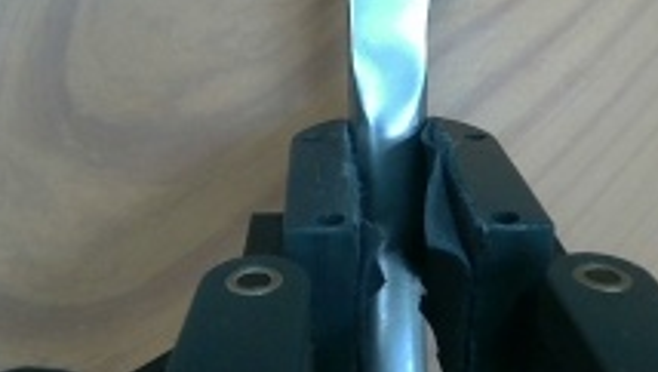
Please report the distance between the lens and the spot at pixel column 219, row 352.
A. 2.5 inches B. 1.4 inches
A. 2.5 inches

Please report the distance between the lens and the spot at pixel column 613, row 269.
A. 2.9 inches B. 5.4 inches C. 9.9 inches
A. 2.9 inches

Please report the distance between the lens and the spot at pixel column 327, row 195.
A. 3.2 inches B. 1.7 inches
A. 3.2 inches

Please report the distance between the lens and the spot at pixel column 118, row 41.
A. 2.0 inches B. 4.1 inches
B. 4.1 inches

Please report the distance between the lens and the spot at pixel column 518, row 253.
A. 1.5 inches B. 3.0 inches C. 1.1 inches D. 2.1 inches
B. 3.0 inches

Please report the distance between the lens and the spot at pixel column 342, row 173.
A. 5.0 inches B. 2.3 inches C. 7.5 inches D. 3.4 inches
D. 3.4 inches

